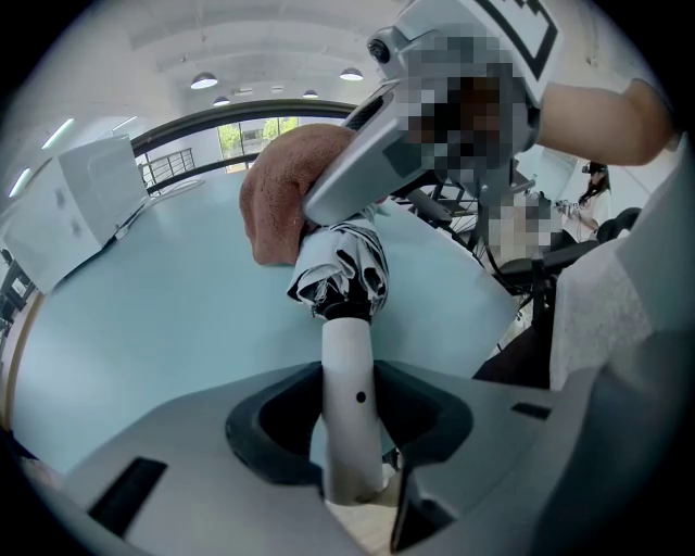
(1) i need the depth for the white handle at [351, 402]
Answer in centimetres. Just the number.
Solution: 7.7
(2) Quick one: the cloth at [276, 194] or the point at [212, 211], which is farther out from the camera?
Solution: point at [212, 211]
(3) Which is nearer in depth, the point at [431, 275] or the point at [299, 270]?
Solution: point at [299, 270]
(4) So how far away from us is the folded black-and-white umbrella at [341, 267] in this picture, in centimetres? Just the number.
Solution: 9.8
(5) Which would the camera see as farther away: the point at [441, 354] or the point at [452, 382]?
Solution: point at [441, 354]
(6) Would you say the point at [288, 174] lies more than 20 cm from where the camera is? (yes/no)
Solution: No.
(7) Can you measure the cloth at [276, 194] to the folded black-and-white umbrella at [341, 267], in centimetres? Just the number.
Solution: 6.2
(8) What's the camera's distance to the point at [258, 310], in centimetres? Just the number.
Solution: 12.9
